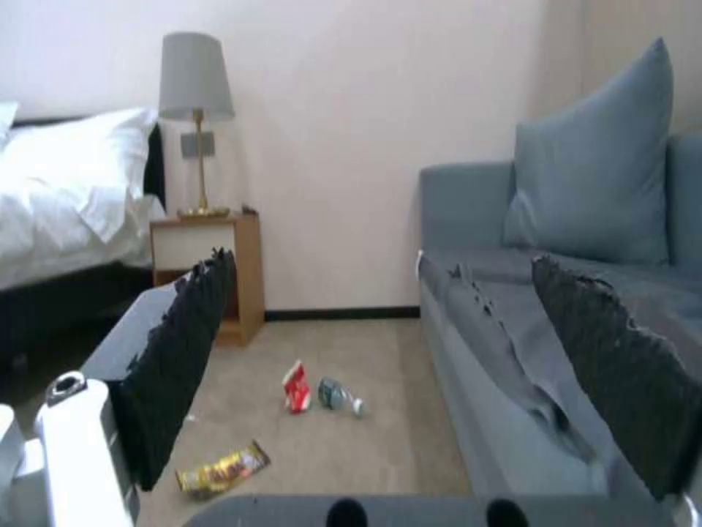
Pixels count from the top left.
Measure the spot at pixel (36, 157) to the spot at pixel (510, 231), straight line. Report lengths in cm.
Somewhere around 215.3 centimeters.
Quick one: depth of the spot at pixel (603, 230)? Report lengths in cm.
Around 110.3 centimeters.
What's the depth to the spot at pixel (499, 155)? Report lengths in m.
1.764 meters or so.
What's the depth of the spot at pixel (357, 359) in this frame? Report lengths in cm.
The depth is 144.1 centimeters.
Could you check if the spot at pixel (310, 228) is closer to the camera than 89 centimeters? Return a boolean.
False
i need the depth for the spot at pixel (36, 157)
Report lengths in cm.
The camera is 162.7 centimeters from the spot at pixel (36, 157).
